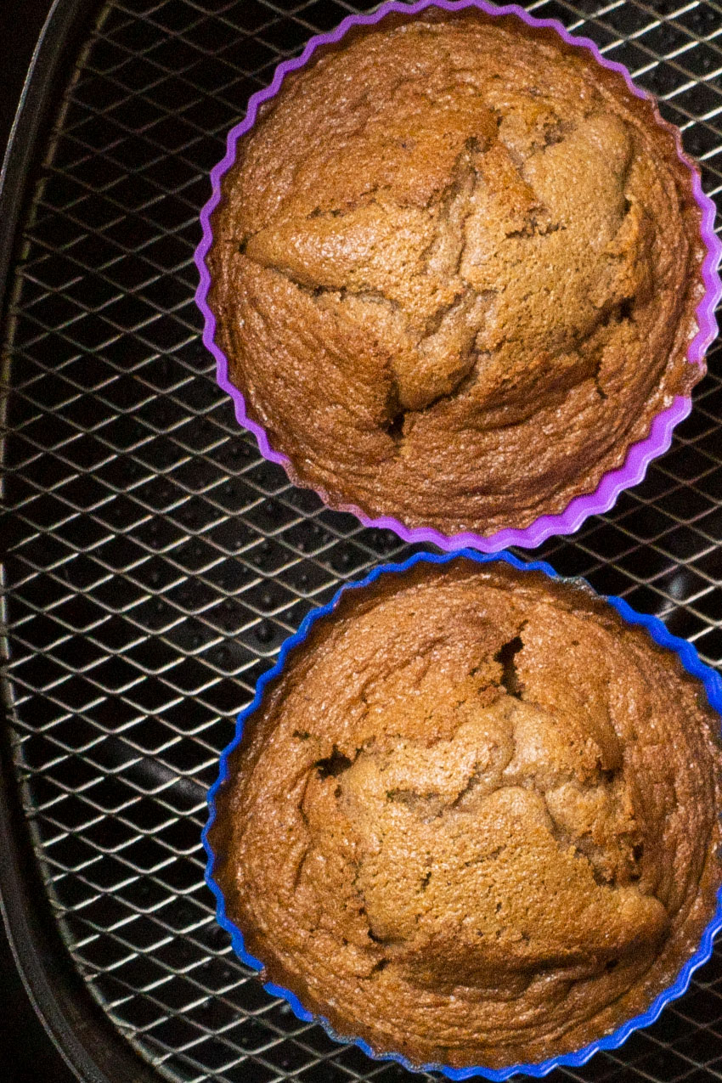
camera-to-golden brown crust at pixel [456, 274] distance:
10.2 inches
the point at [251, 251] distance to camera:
10.7 inches
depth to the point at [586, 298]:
10.3 inches
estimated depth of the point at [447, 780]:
10.1 inches
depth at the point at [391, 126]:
10.4 inches
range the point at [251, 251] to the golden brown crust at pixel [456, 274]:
1.6 inches
